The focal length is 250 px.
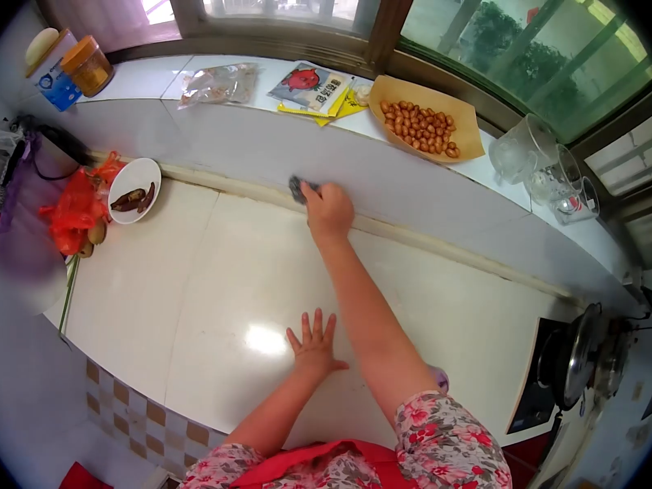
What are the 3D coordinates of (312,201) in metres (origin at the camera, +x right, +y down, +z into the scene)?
(-0.024, -0.076, 0.440)

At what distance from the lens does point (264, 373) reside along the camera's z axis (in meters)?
0.495

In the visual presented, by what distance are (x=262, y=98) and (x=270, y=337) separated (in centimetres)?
48.0

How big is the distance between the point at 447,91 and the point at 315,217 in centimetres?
31.6

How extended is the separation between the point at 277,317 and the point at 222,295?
13.9 centimetres

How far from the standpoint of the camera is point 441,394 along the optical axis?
0.805 feet

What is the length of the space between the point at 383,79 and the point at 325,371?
0.509 meters

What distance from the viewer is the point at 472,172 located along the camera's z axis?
11.63 inches

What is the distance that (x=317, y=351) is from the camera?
1.638ft

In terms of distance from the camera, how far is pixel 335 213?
429 millimetres

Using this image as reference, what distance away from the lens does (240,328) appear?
525mm

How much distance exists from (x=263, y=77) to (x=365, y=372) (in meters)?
0.434

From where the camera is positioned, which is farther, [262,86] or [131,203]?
[131,203]

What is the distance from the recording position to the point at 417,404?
0.238m

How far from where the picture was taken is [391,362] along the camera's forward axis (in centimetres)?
30.9

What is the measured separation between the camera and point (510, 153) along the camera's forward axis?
268 millimetres

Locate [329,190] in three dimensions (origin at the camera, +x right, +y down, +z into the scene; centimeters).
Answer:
(0.7, -9.2, 42.6)

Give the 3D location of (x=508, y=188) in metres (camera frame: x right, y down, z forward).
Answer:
(0.279, -0.087, 0.303)

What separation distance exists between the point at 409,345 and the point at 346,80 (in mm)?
382

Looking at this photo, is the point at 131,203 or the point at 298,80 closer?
the point at 298,80
